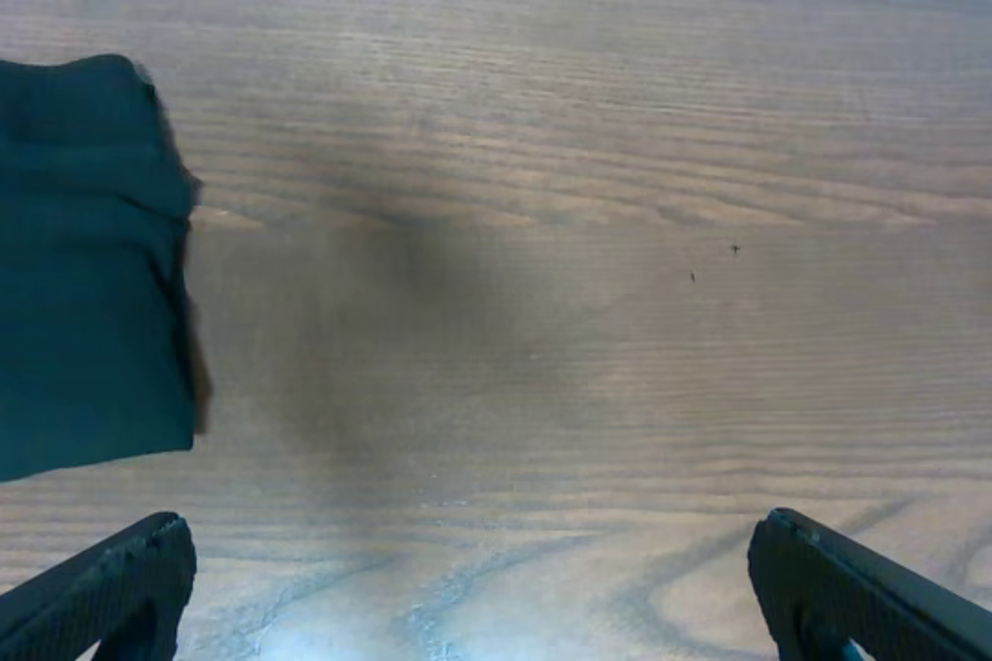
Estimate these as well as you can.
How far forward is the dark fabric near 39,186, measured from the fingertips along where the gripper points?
21.3 centimetres
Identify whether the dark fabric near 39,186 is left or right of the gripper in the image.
left
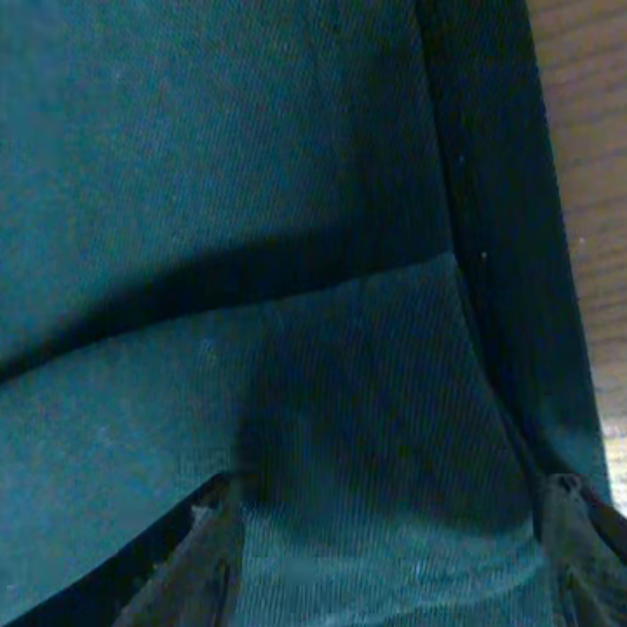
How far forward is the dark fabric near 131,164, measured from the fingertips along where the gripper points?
3.6 centimetres
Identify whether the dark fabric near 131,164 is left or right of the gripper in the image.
left
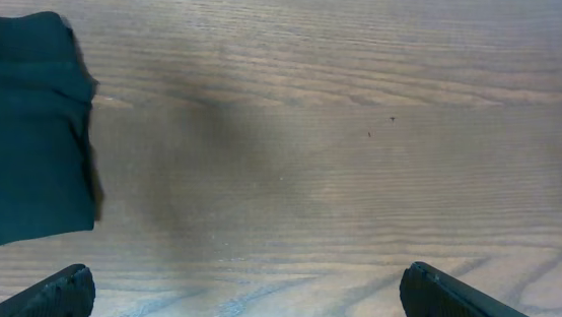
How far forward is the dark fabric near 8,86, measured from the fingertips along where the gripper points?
21.1 centimetres
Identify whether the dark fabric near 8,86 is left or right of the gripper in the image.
left
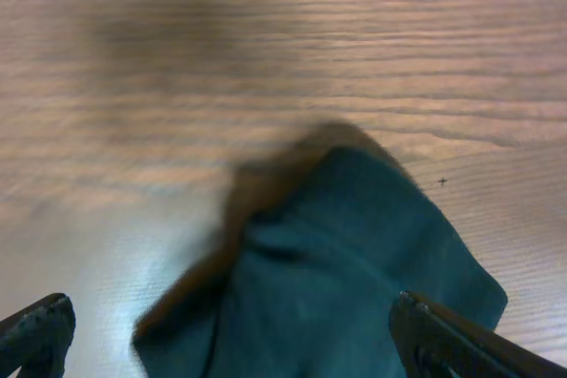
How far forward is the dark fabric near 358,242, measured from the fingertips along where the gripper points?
9.2 centimetres
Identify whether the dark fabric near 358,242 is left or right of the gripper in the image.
right
